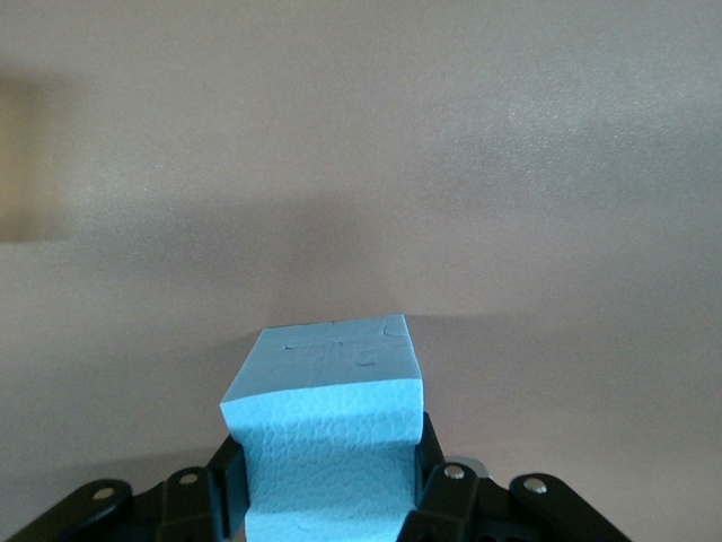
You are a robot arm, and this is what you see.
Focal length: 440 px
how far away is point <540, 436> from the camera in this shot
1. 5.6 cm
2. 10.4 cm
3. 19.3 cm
3. 19.3 cm
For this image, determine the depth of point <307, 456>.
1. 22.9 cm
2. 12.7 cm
2. 12.7 cm
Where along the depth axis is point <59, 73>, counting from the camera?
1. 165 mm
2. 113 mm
1. 165 mm
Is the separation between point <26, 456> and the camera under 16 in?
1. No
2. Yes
2. Yes
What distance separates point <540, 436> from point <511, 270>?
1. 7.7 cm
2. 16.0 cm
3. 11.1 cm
1. 7.7 cm
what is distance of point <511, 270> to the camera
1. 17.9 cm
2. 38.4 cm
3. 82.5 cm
1. 17.9 cm
